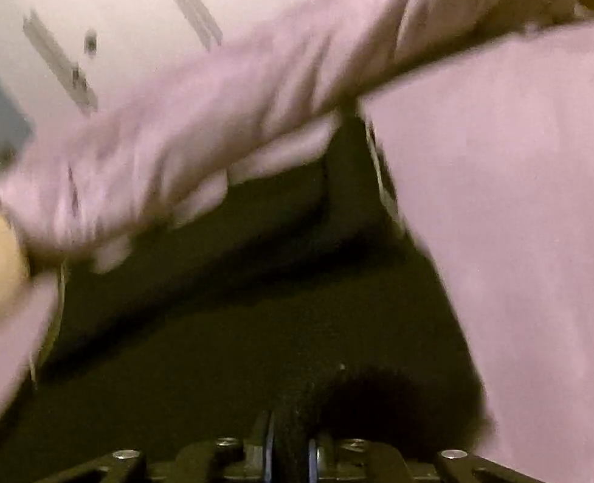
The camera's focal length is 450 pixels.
> Which is nearest the camera out of point (118,359) and point (252,376)?
point (252,376)
> Would point (494,196) be more than 0.7 m from the camera in this shot? Return a boolean.
false
> Along the viewing direction, how far away is point (509,179)? [m] Digits only.
0.358
> For this image, determine the depth of point (592,466). [m] Digits only.
0.156
> depth of point (586,409)
[m] Digits only.
0.179
